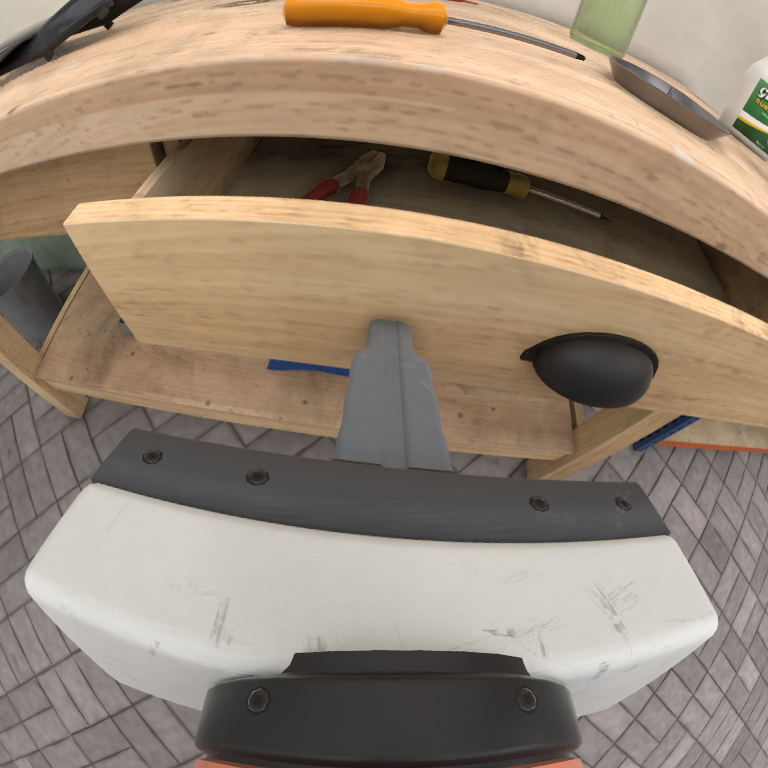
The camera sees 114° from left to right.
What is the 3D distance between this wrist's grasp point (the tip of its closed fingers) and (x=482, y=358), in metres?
0.061

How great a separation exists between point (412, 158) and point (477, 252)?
0.920 feet

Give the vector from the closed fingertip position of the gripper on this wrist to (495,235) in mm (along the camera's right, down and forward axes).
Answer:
(47, -42, -51)

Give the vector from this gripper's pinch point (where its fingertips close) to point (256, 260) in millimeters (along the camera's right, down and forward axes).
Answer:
(-61, -35, -40)

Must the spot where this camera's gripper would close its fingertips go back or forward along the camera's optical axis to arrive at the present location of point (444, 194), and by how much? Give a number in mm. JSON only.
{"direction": "forward", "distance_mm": 128}

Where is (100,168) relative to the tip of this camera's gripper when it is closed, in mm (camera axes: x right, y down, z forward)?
(-245, -162, 23)

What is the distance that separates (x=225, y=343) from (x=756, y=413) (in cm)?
47.2

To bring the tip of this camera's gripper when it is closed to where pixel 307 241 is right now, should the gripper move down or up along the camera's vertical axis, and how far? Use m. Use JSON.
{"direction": "up", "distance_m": 0.038}

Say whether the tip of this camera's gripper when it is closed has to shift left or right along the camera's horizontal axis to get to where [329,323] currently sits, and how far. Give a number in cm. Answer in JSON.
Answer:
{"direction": "left", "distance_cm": 3.2}

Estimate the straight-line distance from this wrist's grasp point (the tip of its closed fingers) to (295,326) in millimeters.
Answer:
53

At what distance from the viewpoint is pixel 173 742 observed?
1.777 feet

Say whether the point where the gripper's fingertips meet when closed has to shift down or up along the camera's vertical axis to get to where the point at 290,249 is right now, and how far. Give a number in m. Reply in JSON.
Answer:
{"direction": "up", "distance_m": 0.037}

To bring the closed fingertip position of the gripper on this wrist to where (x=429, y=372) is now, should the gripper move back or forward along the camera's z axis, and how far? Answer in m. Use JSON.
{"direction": "back", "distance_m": 0.057}

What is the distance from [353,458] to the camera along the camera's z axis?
0.319ft

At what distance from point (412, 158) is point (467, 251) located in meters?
0.280

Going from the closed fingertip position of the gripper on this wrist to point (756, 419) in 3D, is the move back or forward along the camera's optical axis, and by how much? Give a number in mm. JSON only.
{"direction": "forward", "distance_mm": 54}

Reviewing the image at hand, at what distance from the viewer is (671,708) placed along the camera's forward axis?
2.101ft

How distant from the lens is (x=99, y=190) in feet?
0.823

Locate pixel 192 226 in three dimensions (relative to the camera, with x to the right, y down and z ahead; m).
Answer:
(-0.086, -0.071, 0.148)

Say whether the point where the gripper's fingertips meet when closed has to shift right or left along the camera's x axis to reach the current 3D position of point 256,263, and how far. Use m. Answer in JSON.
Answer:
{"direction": "left", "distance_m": 0.062}
